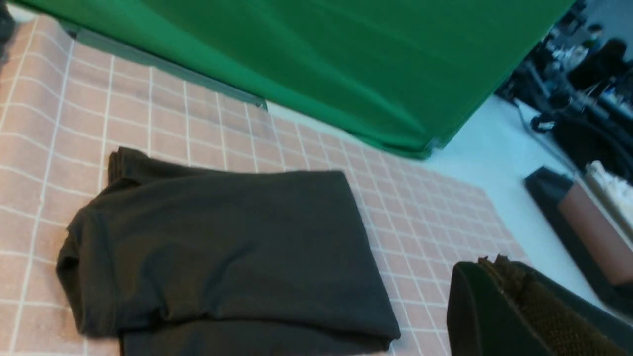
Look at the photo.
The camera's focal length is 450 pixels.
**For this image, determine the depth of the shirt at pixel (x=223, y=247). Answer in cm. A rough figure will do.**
46 centimetres

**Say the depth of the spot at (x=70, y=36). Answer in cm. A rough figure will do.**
54 centimetres

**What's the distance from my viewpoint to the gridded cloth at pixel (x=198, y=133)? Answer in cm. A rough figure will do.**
57 centimetres

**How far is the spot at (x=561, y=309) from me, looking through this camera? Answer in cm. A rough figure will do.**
9 centimetres

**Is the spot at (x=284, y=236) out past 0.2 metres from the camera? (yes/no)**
yes

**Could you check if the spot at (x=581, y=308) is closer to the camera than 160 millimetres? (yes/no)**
yes

